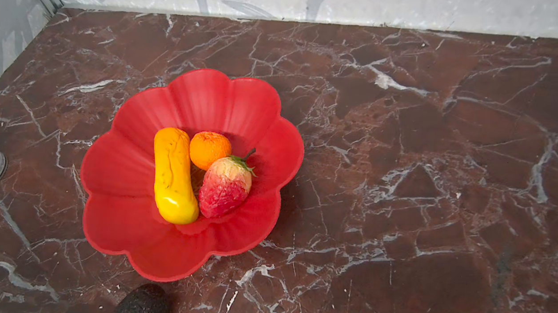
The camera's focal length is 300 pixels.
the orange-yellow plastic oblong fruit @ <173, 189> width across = 4 cm.
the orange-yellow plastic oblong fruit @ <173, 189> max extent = 12 cm.
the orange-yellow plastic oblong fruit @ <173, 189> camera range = 32 cm.
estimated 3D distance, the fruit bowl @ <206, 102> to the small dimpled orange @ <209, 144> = 8 cm.
